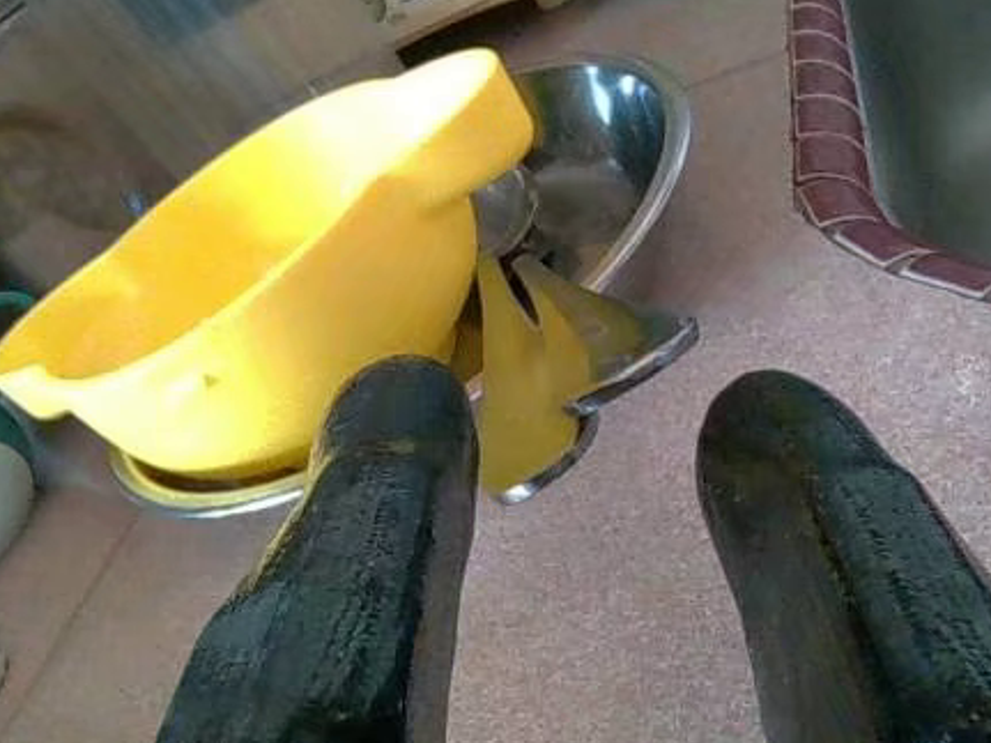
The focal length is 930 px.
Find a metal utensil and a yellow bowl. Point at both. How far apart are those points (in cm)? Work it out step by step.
Metal utensil: pixel (624, 341), depth ≈ 16.5 cm
Yellow bowl: pixel (311, 256), depth ≈ 17.0 cm
Gap across the image ≈ 5.9 cm
Depth gap = 17.0 − 16.5 = 0.5 cm
Straight-line distance = √(gap across the image² + depth gap²) = √(5.9² + 0.5²) = 5.9 cm
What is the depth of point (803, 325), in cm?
17.5
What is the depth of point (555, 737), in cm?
14.0
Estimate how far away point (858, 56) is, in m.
0.266
